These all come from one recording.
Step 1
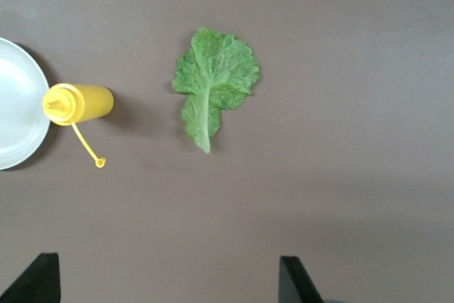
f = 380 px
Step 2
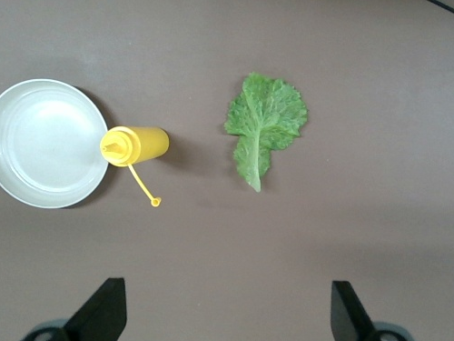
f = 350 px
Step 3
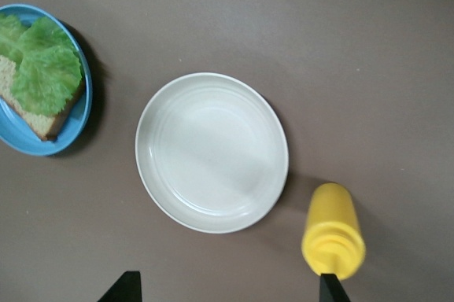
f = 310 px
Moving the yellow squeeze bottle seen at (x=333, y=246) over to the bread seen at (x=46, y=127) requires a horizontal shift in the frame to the left.
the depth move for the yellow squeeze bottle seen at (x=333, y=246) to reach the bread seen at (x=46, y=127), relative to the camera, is farther
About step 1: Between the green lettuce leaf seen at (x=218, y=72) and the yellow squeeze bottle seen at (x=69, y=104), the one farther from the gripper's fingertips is the green lettuce leaf.
